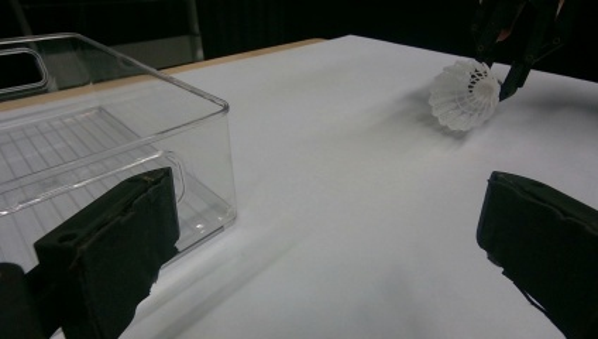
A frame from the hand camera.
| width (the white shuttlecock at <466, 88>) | 0.066m |
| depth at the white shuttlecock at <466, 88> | 0.308m |
